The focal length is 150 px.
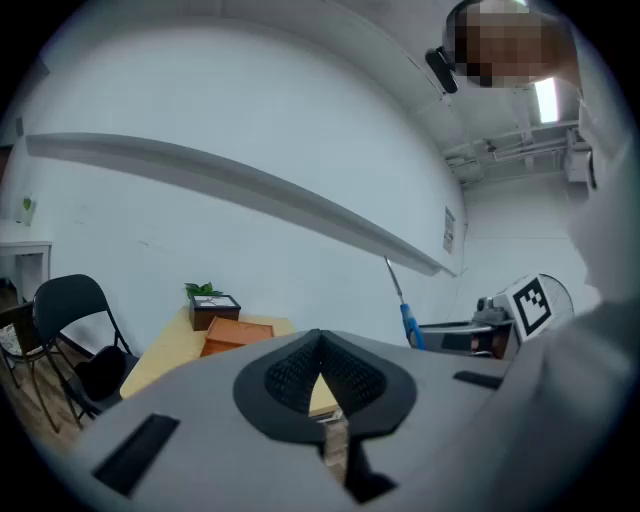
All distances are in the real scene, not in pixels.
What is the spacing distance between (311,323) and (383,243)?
2.876 ft

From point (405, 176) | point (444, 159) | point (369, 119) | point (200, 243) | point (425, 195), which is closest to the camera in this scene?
point (200, 243)

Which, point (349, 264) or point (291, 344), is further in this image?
point (349, 264)

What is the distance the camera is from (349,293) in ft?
3.65

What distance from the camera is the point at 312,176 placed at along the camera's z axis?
0.77 m

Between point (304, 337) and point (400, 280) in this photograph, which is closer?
point (304, 337)

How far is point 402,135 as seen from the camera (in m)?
1.18

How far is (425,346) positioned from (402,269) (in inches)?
56.09

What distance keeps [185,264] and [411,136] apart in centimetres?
228.8

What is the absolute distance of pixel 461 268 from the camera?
2.00 m

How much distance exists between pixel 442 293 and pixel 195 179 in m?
3.00

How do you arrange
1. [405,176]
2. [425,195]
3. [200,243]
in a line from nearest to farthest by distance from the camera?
[200,243]
[405,176]
[425,195]

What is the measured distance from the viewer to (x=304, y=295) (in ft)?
3.14

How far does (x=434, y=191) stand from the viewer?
145.4 centimetres

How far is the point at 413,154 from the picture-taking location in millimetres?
1252

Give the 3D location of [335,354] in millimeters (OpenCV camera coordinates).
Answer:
(9, 64, 88)

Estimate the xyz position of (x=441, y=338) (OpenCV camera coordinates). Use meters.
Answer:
(0.144, 0.099, 0.139)

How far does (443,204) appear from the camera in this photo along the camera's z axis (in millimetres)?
1579

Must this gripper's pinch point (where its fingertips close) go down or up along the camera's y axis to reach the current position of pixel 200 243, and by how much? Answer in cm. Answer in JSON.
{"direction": "up", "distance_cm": 12.2}

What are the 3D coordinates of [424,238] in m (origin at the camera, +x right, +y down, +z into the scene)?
(1.031, -0.177, 1.327)

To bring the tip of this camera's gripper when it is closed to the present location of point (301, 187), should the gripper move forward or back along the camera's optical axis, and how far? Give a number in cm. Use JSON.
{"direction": "forward", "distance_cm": 64.3}

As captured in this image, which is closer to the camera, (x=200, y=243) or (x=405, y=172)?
(x=200, y=243)

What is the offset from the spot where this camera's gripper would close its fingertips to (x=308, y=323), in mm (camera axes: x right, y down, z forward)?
(-94, 411, 874)

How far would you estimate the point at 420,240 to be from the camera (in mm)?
1288

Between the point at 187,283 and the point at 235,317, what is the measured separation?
0.36 metres

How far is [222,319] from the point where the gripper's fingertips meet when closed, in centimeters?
63.3

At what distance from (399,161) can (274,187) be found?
1121mm
